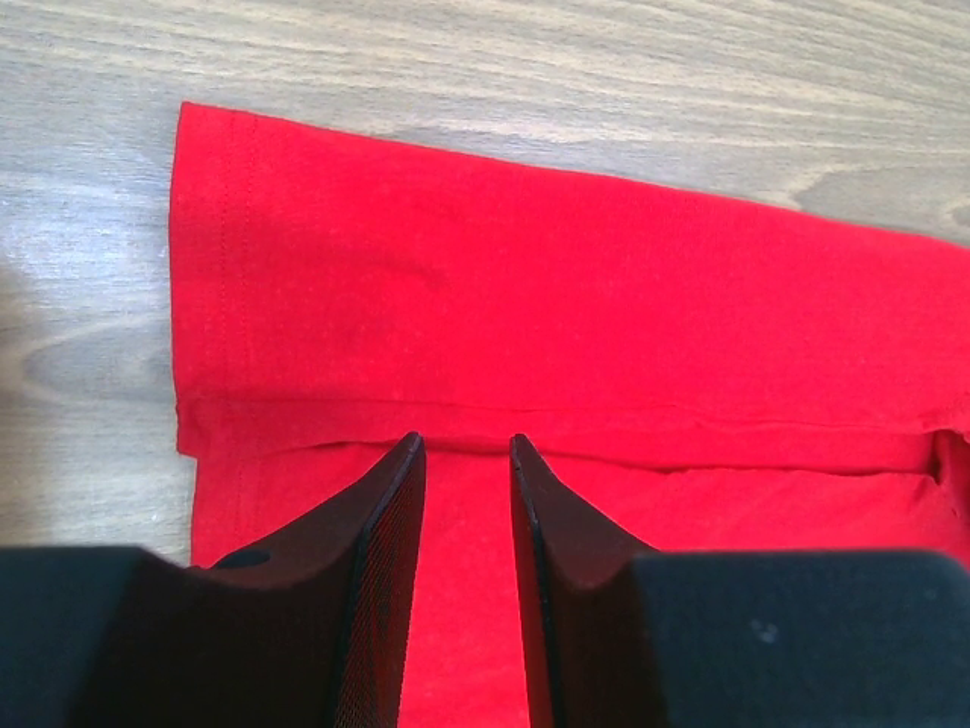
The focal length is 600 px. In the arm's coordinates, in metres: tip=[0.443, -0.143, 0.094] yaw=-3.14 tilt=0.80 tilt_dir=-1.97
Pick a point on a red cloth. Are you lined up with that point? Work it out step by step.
Red cloth: at (738, 372)
Going straight down, the gripper lands at: (401, 396)
Offset right in the image ≈ 0.153 m
Offset up in the image ≈ 0.000 m
Image right, in the arm's axes = (cos(yaw), sin(yaw)) = (cos(-3.14), sin(-3.14)) = (-1.000, -0.002)
Image up, in the arm's axes = (-sin(yaw), cos(yaw)) = (0.002, -1.000)
Move = offset right × image right + offset up × image up = 0.153 × (-1.000, -0.002) + 0.000 × (0.002, -1.000) = (-0.153, 0.000) m
Goal = tip + move = (0.443, -0.143) + (-0.153, 0.000) = (0.290, -0.143) m
Distance to move = √((-0.153)² + 0.000²) = 0.153 m
Lined up (within 0.02 m)? 0.153 ≥ 0.02, so no
